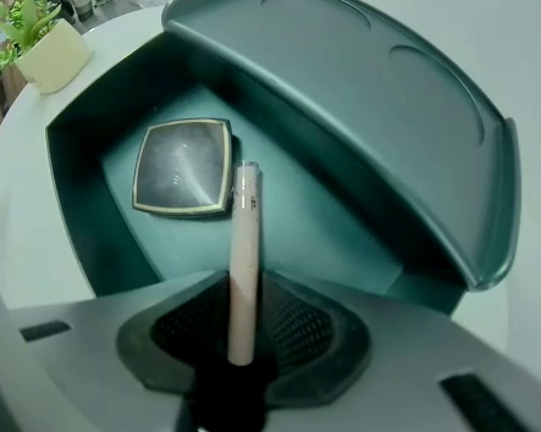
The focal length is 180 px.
Question: Under 20 cm from the camera, the slim pale pink makeup tube at [242, 237]? (yes/no)
Answer: Yes

Question: How far from the camera would you say pixel [143, 68] is? Answer in a sentence.
Answer: The depth is 8.8 cm.

Question: Depth reading at pixel [186, 112]? Answer in a sentence.
Answer: The depth is 12.6 cm.

Question: Distance of the square compact at [182, 167] from the lens? Tell me briefly.
Answer: Around 10.1 cm.

Question: From where the camera sits, does pixel [130, 197] lie nearer than pixel [402, 150]? (yes/no)
Answer: No

Question: What is the depth value of pixel [167, 43]? Answer in a sentence.
Answer: It's about 8.3 cm away.

Question: The slim pale pink makeup tube at [242, 237] from the square compact at [182, 167], distance? Tell me briefly.
Answer: Roughly 5.8 cm.

Question: Compare the depth of pixel [282, 282] and pixel [279, 222]. Which is farther? Answer in a sentence.
Answer: The more distant is pixel [279, 222].

